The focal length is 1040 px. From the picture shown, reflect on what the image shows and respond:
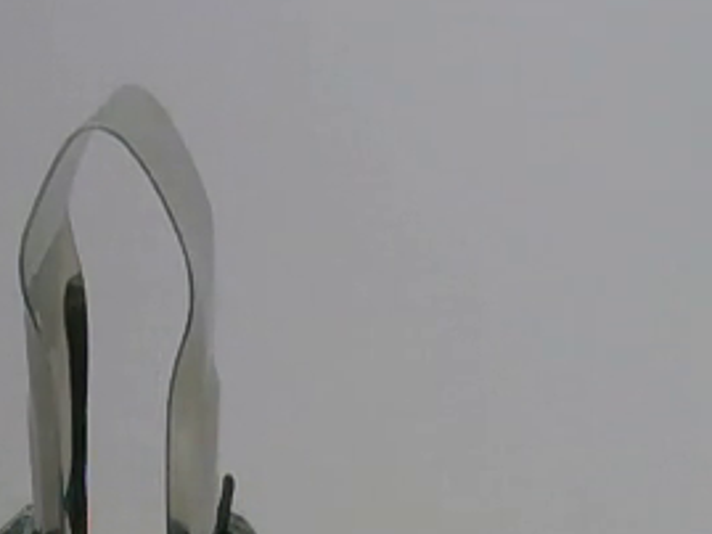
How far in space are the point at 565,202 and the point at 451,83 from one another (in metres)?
0.058

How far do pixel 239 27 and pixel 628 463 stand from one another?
22.2cm

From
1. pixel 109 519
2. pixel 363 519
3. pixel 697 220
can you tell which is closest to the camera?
pixel 697 220

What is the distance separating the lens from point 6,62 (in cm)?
44.1

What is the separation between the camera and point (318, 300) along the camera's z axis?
0.427 metres

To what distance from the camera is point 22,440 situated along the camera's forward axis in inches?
19.22

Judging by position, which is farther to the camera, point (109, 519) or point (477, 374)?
point (109, 519)

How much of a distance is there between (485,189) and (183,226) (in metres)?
0.130

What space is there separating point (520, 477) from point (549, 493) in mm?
13

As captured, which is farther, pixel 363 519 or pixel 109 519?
pixel 109 519

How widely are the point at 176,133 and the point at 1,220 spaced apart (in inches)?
3.92

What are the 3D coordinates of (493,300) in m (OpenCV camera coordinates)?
(0.051, 0.013, 0.406)

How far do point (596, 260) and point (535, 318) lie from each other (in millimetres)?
30

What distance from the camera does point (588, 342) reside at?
400 millimetres

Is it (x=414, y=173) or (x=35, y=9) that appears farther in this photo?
(x=35, y=9)

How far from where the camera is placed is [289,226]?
1.386 feet

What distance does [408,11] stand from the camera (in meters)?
0.389

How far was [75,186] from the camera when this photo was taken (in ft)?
1.448

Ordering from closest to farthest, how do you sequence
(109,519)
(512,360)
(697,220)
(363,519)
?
(697,220) → (512,360) → (363,519) → (109,519)

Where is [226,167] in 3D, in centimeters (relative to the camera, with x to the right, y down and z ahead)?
(-5.3, -4.0, 42.5)

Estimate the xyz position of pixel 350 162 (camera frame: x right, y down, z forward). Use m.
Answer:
(-0.003, -0.039, 0.409)

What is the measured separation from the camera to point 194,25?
0.413 m

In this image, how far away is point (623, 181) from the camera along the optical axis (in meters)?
0.383
